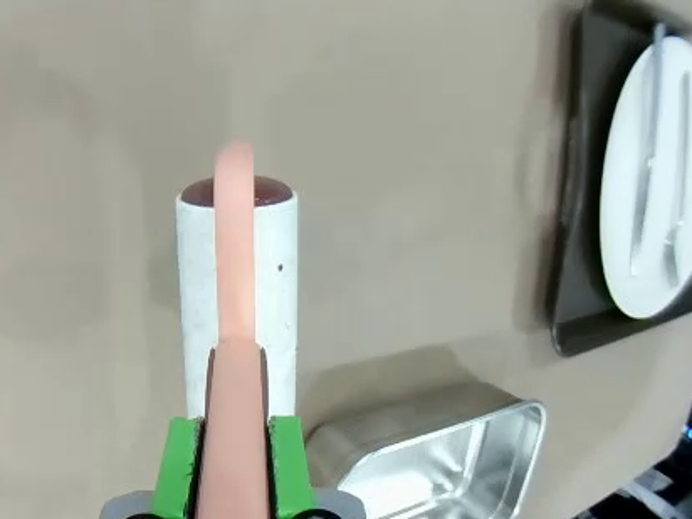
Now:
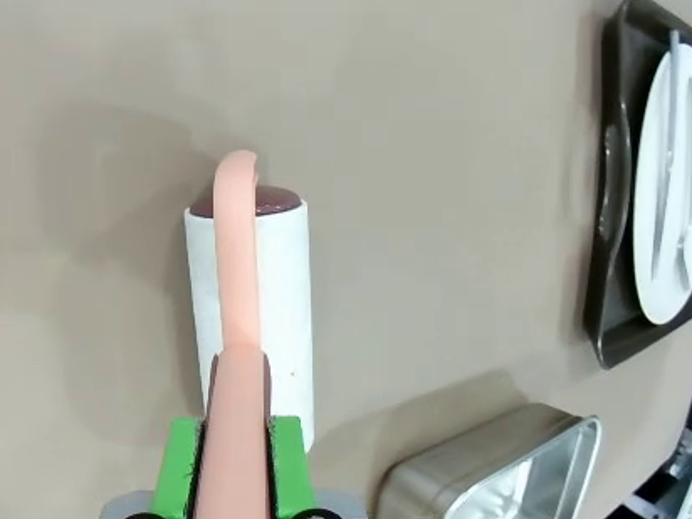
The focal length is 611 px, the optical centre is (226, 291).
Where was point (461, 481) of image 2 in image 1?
[375, 442]
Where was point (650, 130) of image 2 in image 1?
[626, 123]
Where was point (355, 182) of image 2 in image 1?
[271, 165]
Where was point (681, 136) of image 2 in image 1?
[669, 131]
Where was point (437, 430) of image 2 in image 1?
[370, 398]
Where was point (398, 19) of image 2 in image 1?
[321, 18]
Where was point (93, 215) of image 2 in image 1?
[29, 190]
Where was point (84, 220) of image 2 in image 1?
[22, 194]
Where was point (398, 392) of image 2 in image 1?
[324, 357]
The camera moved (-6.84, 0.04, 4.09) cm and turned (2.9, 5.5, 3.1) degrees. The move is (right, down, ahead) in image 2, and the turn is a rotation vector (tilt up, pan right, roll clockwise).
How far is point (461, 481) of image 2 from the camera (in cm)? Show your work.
Same point in image 1: (375, 442)
Lens distortion: too large to triangulate
Depth ~ 30.6 cm
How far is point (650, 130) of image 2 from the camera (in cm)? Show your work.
Same point in image 1: (626, 123)
Lens distortion: too large to triangulate
Depth ~ 38.1 cm
